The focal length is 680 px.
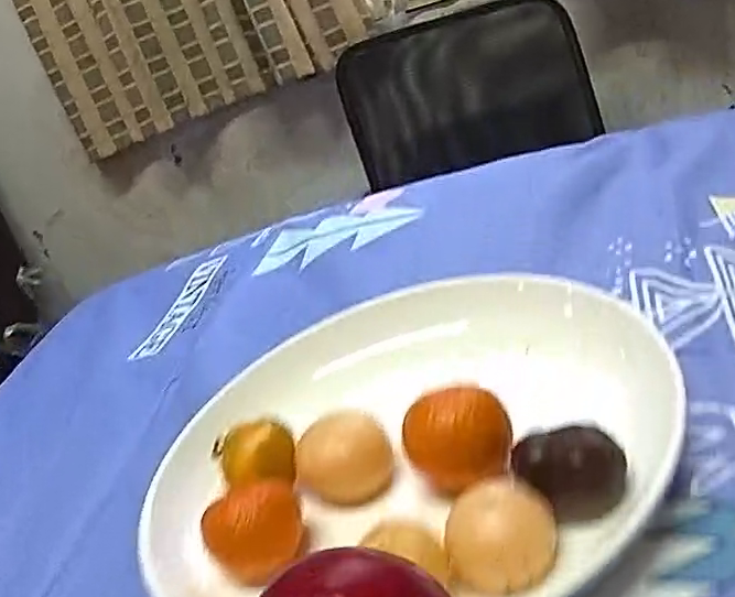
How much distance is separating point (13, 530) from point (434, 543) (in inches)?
12.73

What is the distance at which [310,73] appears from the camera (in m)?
1.243

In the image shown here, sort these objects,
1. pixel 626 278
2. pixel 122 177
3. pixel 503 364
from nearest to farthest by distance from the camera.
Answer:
pixel 503 364, pixel 626 278, pixel 122 177

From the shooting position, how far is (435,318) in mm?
393

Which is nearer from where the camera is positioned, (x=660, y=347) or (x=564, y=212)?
(x=660, y=347)

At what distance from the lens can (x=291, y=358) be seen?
40.0 centimetres

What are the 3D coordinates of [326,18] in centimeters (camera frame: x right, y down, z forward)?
(-7.7, -56.0, 125.9)

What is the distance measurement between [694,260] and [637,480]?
199 mm

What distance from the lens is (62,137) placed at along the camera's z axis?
1.518 m

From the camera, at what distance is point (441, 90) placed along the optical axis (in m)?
1.140

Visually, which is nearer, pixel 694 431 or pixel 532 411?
pixel 694 431

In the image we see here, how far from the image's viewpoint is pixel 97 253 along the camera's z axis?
165.7 cm

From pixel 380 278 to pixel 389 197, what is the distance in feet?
0.584

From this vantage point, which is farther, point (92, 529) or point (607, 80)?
point (607, 80)

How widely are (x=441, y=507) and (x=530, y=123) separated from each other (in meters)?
0.957

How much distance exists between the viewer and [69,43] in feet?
4.454

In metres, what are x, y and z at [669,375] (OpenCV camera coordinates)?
(0.125, 0.027, 0.260)

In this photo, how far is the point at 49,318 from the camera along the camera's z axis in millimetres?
1417

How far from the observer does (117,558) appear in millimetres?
334

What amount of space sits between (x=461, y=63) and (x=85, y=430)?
2.934 feet

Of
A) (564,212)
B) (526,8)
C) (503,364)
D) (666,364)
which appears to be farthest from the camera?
(526,8)

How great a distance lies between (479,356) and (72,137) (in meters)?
1.458

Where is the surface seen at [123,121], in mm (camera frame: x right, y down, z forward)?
(-534, -418, 1424)
